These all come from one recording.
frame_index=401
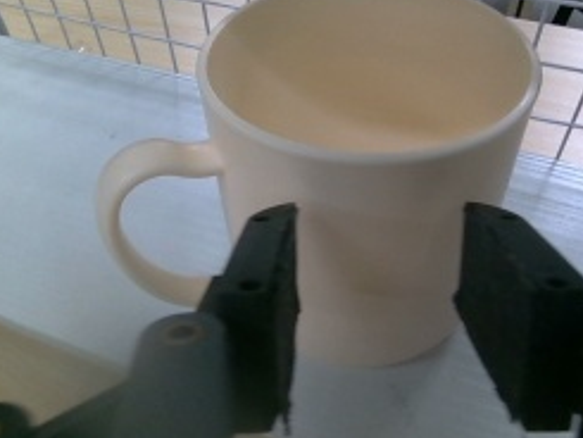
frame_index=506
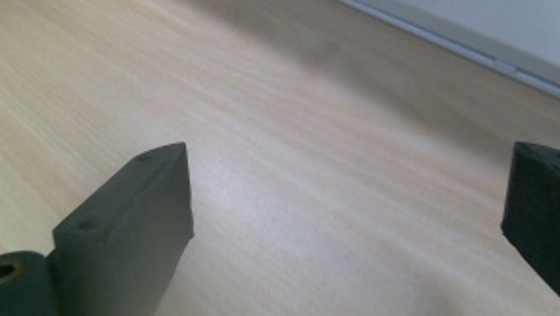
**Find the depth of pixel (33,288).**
Somewhere near 61 millimeters.

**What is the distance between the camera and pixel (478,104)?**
I'd say 169 millimeters.

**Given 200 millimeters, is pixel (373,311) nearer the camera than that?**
Yes.

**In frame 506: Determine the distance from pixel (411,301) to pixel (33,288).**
roughly 106 millimeters

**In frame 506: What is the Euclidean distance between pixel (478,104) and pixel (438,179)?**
Just about 43 millimeters.

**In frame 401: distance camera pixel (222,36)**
About 124 millimeters from the camera.

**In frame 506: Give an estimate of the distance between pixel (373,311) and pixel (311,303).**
Just about 19 millimeters.

